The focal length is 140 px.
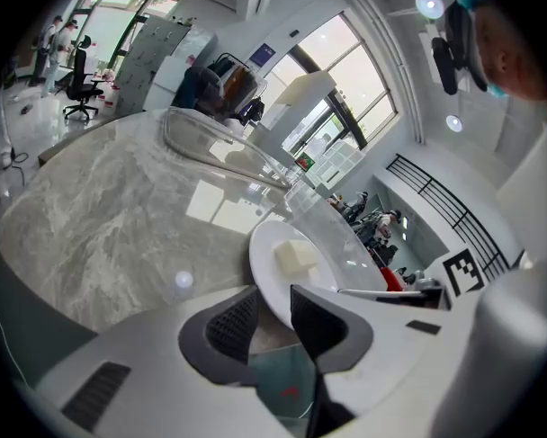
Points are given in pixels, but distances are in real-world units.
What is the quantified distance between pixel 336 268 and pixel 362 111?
15.363 feet

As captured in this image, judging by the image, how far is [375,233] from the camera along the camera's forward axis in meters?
2.07

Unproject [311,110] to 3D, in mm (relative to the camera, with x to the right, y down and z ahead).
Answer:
(486, -1372, 1400)

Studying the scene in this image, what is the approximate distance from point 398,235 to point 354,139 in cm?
450.2

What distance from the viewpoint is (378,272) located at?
62.8cm

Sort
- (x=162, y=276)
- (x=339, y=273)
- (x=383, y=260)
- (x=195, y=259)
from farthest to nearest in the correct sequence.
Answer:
1. (x=383, y=260)
2. (x=339, y=273)
3. (x=195, y=259)
4. (x=162, y=276)

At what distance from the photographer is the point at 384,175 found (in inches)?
145.25

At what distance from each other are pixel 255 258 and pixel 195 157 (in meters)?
0.18

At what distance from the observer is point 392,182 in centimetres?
344.2

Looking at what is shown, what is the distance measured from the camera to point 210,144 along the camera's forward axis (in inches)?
10.04

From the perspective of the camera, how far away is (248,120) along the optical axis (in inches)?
86.44

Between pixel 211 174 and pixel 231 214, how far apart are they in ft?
0.26

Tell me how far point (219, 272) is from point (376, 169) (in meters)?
5.52

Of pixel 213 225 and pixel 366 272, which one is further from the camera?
pixel 366 272

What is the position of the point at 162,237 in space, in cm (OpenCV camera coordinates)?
(-8.3, 1.4, 8.4)

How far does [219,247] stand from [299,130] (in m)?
3.69

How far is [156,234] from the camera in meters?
0.08

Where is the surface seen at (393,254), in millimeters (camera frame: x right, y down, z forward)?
(2871, 872, 2578)

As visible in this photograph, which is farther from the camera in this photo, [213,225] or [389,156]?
[389,156]

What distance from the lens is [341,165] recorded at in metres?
2.79

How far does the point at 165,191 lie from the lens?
0.360 ft

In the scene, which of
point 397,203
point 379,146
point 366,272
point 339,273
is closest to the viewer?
point 339,273

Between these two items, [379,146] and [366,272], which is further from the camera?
[379,146]
